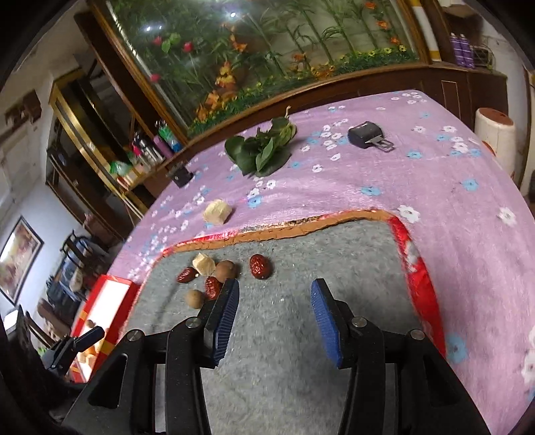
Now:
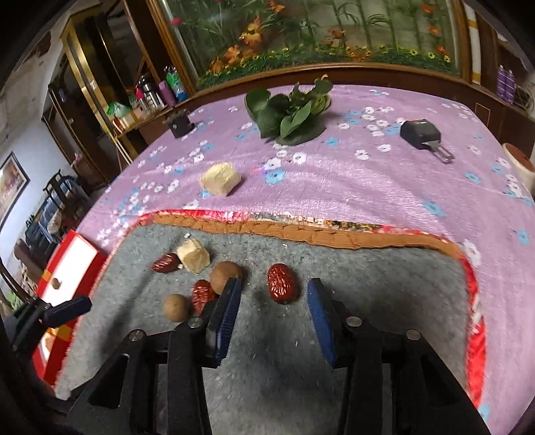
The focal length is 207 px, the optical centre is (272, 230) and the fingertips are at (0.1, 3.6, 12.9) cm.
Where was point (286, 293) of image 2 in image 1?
[260, 269]
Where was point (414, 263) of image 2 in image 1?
[348, 232]
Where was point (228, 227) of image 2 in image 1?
[225, 242]
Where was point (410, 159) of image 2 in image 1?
[356, 159]
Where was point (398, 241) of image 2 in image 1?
[332, 221]
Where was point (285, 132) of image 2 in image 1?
[259, 167]
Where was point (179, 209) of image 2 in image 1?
[191, 239]
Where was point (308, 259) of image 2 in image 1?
[276, 249]
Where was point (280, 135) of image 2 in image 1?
[257, 169]
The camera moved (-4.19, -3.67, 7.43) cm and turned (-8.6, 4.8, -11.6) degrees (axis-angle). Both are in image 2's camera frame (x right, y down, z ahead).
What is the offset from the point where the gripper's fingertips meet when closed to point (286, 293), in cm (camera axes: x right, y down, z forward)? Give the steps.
Same point in image 1: (260, 269)
Lens distortion: small
With the camera's turn undone = (260, 269) rotated by (8.6, -4.8, 11.6) degrees = (238, 233)
Shift in y = 233 - 293 = -60 px
Pixels from centre = 233 - 230 = 3 px
Depth = (focal length * move down - pixels from centre * move ahead) / shift = (207 * (-3.67) - 3 * 7.43) / (-60) = (-759.69 - 22.29) / (-60) = -781.98 / (-60) = 13.0 cm
Right of the camera = (x - centre x) * depth / focal length = (286 - 272) * 13.0 / 207 = 0.9 cm
Down from the camera = (y - centre y) * depth / focal length = (293 - 230) * 13.0 / 207 = 4.0 cm
Offset = (right, down, depth) - fingertips = (0.9, 4.0, 13.0) - (0.1, 3.6, 12.9) = (0.8, 0.4, 0.1) cm
Would the fingertips close on that exact spot? yes
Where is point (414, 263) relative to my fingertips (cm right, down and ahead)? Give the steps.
Same point in image 1: (348, 232)
Lens distortion: too large to triangulate
Depth by eye ≈ 12.1 cm
Right of the camera ≈ 10.1 cm
Down from the camera ≈ 2.3 cm
Offset = (right, down, depth) - fingertips = (10.1, 2.3, 12.1) - (0.1, 3.6, 12.9) = (10.0, -1.3, -0.8) cm
Would the fingertips close on that exact spot? no
